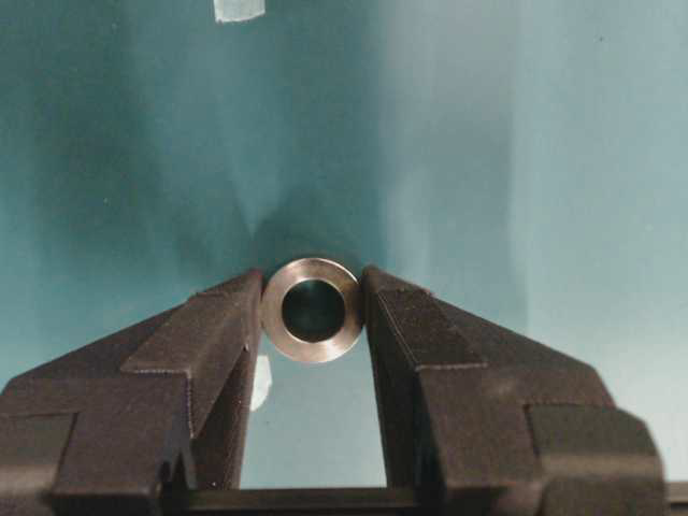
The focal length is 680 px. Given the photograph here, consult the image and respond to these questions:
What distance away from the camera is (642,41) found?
13.1cm

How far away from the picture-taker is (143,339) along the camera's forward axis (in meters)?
0.098

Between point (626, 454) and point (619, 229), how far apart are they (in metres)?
0.078

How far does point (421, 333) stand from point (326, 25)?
0.064 meters

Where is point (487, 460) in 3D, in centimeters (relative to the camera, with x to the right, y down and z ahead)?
(1.6, 2.1, 6.9)

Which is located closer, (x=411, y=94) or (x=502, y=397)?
(x=502, y=397)

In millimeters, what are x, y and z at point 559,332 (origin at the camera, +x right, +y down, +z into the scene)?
(47, 16, 142)

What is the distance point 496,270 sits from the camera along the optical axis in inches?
5.48

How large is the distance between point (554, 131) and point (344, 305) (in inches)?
2.28

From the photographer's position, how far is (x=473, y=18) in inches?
5.09

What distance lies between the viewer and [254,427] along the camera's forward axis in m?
0.144

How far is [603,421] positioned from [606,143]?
0.076m

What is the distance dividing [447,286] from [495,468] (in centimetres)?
7.3

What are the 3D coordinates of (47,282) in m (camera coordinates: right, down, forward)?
(-0.057, 0.006, 0.136)

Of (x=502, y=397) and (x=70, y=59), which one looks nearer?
(x=502, y=397)

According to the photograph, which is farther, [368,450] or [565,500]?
[368,450]

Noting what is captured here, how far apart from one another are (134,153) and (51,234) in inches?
0.92

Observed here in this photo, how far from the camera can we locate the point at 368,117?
13.3 centimetres

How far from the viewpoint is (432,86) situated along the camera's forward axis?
13.2cm

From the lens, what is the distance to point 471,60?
131mm

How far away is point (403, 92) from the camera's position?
0.434 ft
